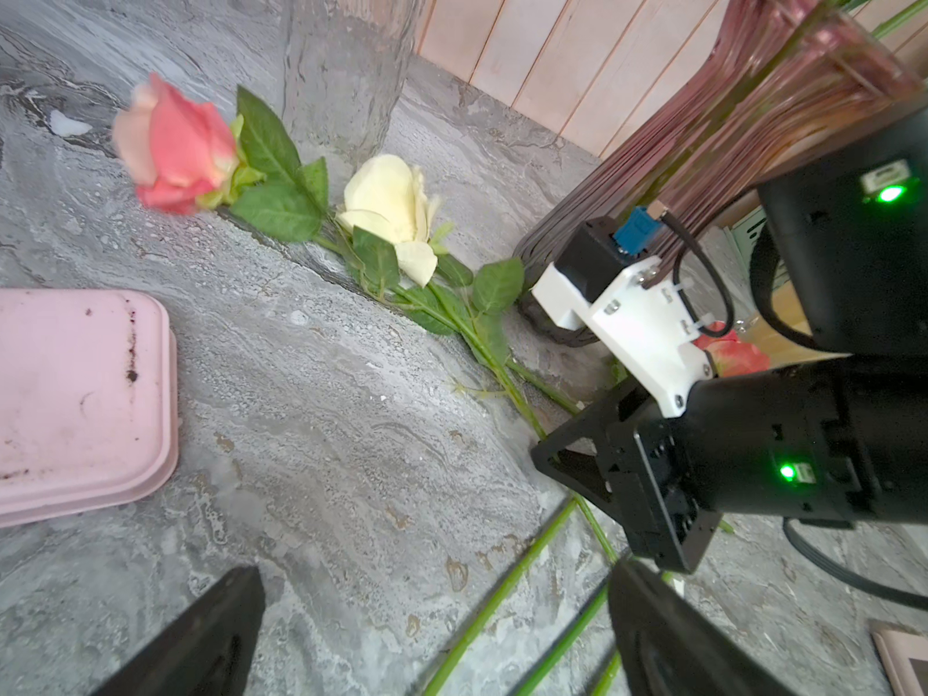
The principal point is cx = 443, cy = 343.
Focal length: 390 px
Please provide the camera-relative position of the large rose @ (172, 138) as an (x, y, z) triple in centimeters, using the convention x right, y down, z forward. (-13.3, -10.3, 19.8)
How is the marble positioned relative to the gripper's fingertips? Answer with x, y, z in centimeters, where the camera axes are x right, y down, z forward. (-4.2, 1.3, 11.8)
